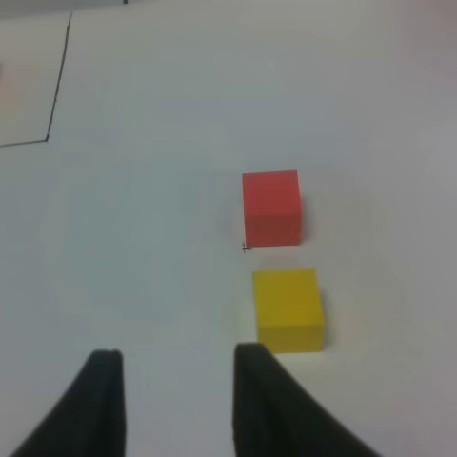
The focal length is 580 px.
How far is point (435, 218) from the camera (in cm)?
42.8
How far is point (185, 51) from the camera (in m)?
0.607
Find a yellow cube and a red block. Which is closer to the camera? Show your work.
Yellow cube: at (290, 323), depth ~ 35.3 cm
Red block: at (271, 194), depth ~ 41.4 cm
Depths: 35.3 < 41.4
Answer: yellow cube
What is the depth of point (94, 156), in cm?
52.8
